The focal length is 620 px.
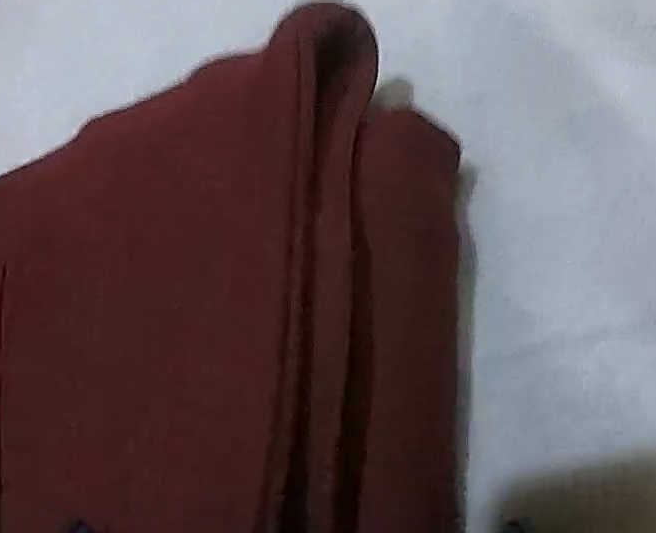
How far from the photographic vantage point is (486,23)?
175 mm

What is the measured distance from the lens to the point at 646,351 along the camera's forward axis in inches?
4.71

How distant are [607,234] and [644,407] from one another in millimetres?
40

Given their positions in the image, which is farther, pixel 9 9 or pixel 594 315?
pixel 9 9

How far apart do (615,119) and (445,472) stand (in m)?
0.096

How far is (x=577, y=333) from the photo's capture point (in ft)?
0.428

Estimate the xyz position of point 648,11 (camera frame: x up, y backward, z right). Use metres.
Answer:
(0.073, -0.141, 0.086)

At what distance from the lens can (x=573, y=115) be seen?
0.482 ft

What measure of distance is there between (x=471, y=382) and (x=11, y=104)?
44.9 centimetres

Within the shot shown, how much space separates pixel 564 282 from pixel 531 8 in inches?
3.41

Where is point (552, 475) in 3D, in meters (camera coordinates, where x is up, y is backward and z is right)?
(-0.044, -0.123, 0.050)

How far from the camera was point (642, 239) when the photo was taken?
0.127 metres

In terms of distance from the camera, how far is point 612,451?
117 mm

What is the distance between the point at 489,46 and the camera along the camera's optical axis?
6.73 inches

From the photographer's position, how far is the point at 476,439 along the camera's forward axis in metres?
0.136

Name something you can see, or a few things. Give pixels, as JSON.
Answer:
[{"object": "pants", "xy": [146, 318]}]

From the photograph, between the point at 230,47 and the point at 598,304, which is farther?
the point at 230,47

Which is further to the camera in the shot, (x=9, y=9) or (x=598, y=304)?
(x=9, y=9)
